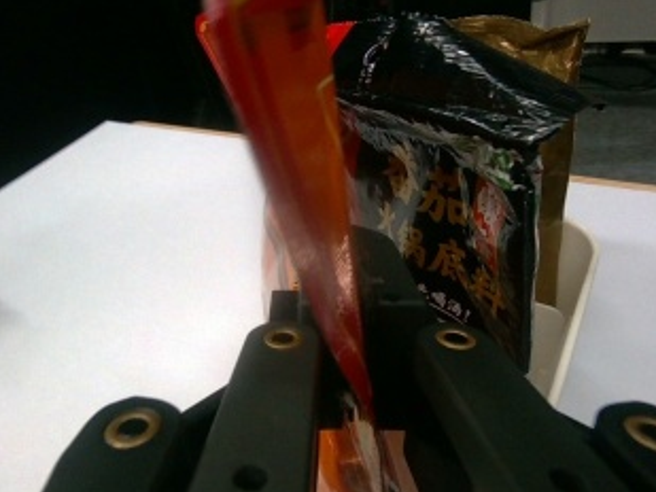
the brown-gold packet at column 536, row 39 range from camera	19.4 centimeters
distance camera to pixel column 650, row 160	137.4 centimeters
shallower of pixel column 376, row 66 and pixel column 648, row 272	pixel column 376, row 66
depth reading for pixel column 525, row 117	14.5 centimeters
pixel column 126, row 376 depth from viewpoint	33.8 centimeters
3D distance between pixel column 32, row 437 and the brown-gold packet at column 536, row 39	38.7 centimeters
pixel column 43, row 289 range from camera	44.1 centimeters
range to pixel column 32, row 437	31.2 centimeters
